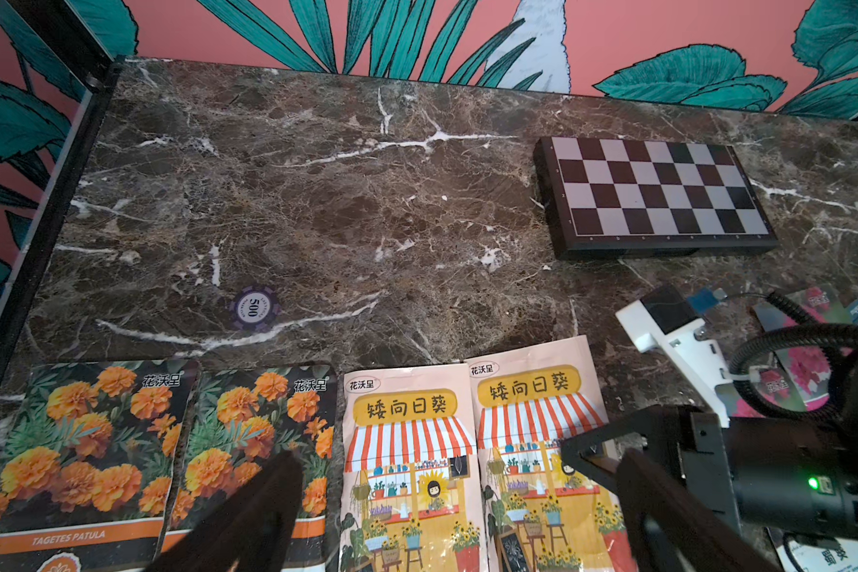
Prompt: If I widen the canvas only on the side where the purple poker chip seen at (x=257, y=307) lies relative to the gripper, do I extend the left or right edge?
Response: left

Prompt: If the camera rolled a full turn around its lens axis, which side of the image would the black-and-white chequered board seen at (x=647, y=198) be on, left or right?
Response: right

